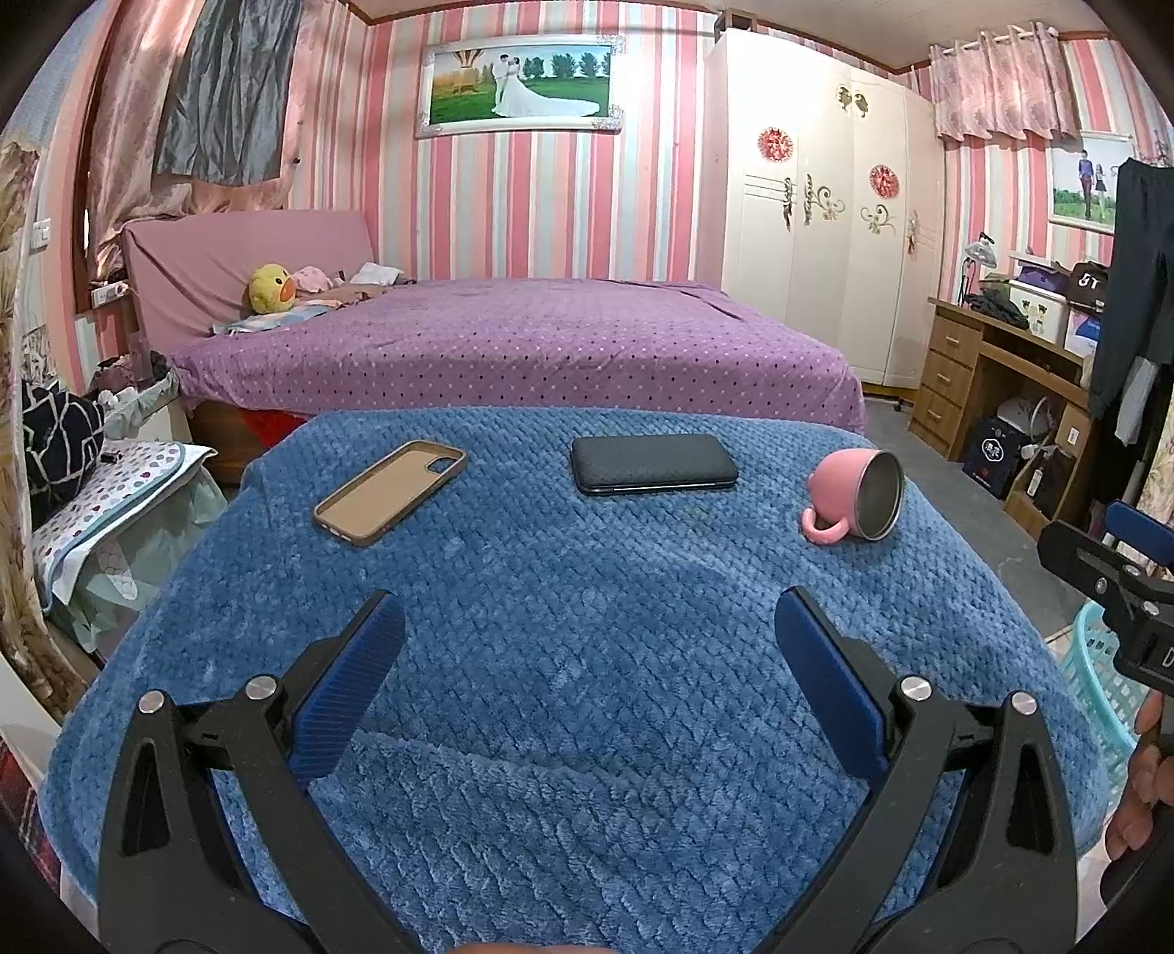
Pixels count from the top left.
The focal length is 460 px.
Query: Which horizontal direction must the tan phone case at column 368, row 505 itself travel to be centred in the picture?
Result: right
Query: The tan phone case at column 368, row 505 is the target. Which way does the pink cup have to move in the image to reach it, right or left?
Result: left
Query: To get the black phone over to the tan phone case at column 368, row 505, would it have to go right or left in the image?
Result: left
